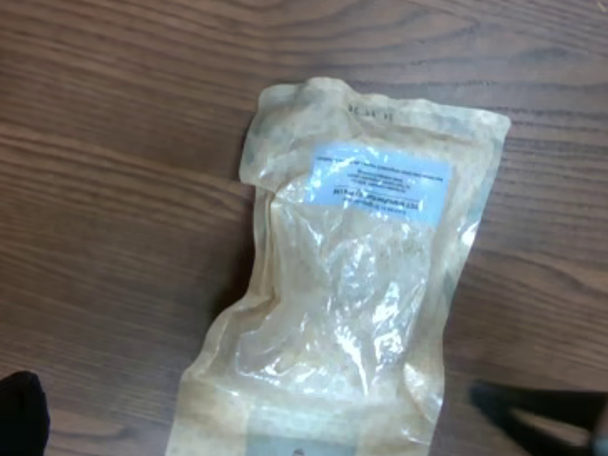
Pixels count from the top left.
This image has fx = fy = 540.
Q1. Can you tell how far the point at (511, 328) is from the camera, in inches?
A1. 12.9 inches.

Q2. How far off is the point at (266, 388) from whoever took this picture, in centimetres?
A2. 29.3 centimetres.

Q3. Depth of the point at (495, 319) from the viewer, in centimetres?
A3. 32.8 centimetres.

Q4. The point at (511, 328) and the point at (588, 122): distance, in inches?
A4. 5.1 inches.

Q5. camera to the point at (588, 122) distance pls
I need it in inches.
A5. 12.2 inches.

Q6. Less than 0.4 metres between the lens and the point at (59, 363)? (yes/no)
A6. Yes.

